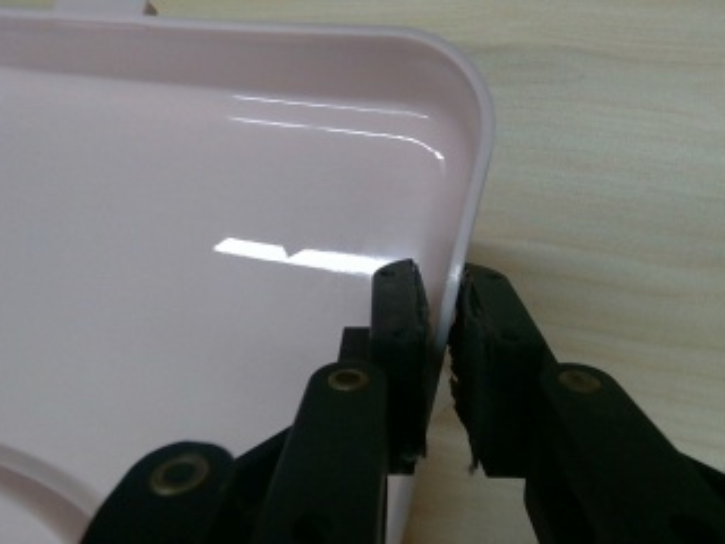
Which object lies further away from the lens, the spot at (399, 162) or the spot at (474, 502)? -> The spot at (474, 502).
Tell me how far into the scene the tabletop at (687, 171) sits, measured from the camera. A rough figure will do. Write numbers in words. -> Sixteen centimetres.
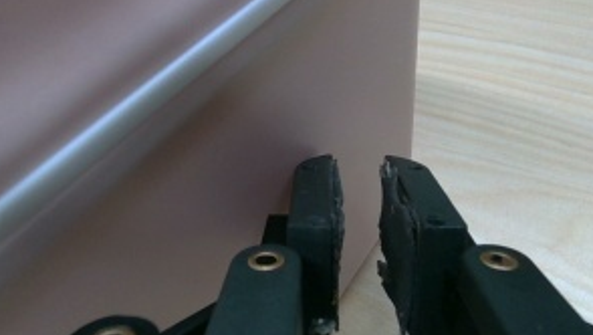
Which object lies further away from the lens, the spot at (448, 13) or the pink wall at (226, 154)? -> The spot at (448, 13).
Tell me how far into the scene the spot at (587, 142) sits, measured from the camera. A rough figure will do. Write numbers in words. -> Nineteen centimetres.
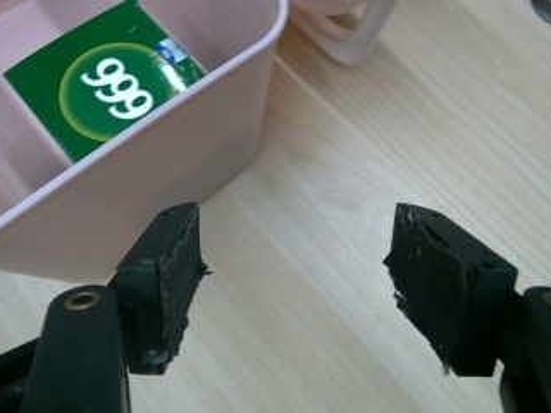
Which object lies further away from the lens, the spot at (104, 214) or the table at (448, 129)? -> The table at (448, 129).
Tell me how far into the scene the spot at (362, 200) sits, measured from the camera. A rough figure will do. Write numbers in words. -> Twenty-five centimetres.
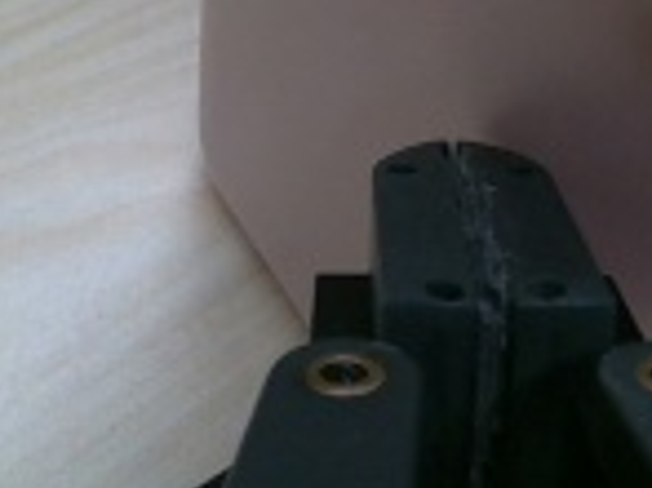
Which object lies further away from the lens, the spot at (361, 383) or the spot at (170, 161)? -> The spot at (170, 161).
Tell me how far into the scene the spot at (432, 139) sits, measured from the camera. A rough figure will do. Write numbers in words. -> Twelve centimetres.
